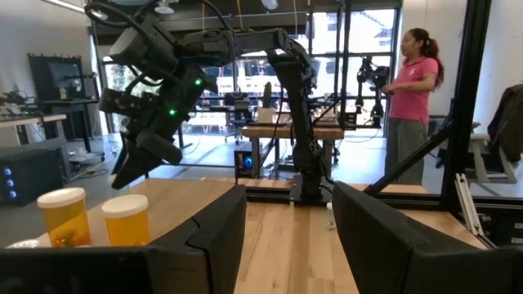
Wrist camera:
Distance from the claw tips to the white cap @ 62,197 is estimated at 32 cm.
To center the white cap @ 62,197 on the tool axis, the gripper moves 25 cm left and 10 cm down.
